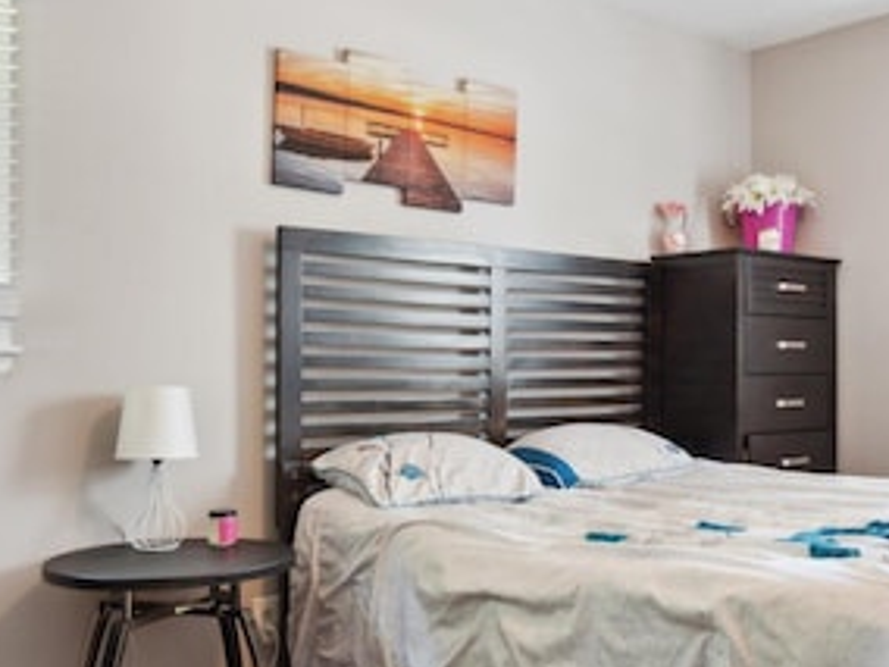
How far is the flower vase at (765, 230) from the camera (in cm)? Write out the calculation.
Edge pixels: (735, 220), (800, 220)
Physical span ≈ 26.5 cm
Apparent span = 800 − 735 = 65 px
Focal length ≈ 1070 px
Depth = focal length × physical span / apparent span = 1070 × 26.5 / 65 = 436.2 cm
